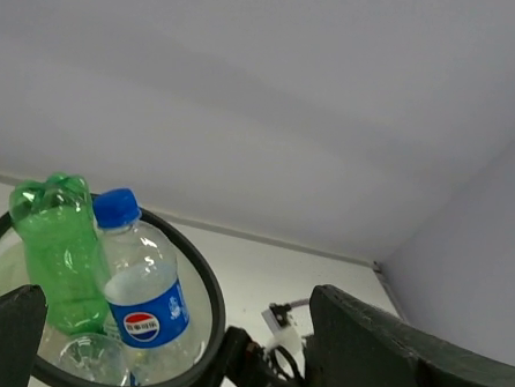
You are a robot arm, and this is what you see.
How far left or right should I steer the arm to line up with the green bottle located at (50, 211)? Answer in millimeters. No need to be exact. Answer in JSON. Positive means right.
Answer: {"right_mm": -93}
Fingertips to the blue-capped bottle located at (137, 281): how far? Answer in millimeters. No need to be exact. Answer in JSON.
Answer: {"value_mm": 169}
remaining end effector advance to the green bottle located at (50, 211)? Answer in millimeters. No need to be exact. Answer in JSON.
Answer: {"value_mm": 132}
